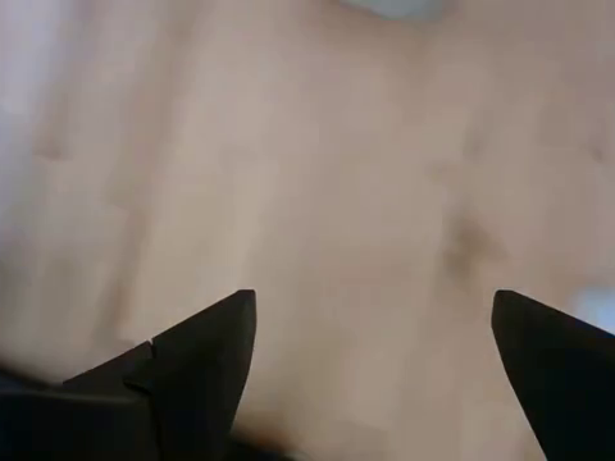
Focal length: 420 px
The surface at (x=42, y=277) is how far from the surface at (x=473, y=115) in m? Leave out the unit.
0.399
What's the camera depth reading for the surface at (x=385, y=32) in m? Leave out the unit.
0.333
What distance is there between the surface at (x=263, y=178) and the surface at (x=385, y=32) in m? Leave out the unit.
0.154
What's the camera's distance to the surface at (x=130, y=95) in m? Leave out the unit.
0.376
